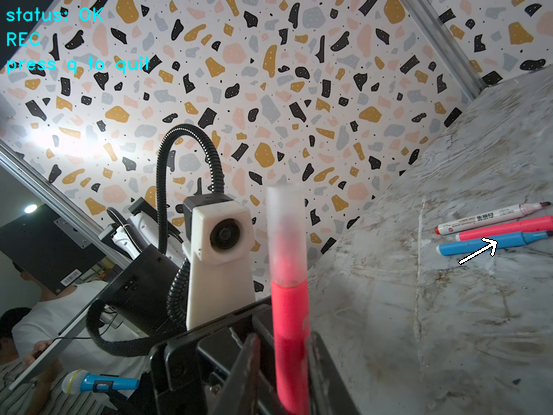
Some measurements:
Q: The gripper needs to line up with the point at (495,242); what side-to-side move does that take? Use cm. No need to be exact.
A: right 26 cm
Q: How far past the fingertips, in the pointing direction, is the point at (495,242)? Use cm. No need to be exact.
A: 18 cm
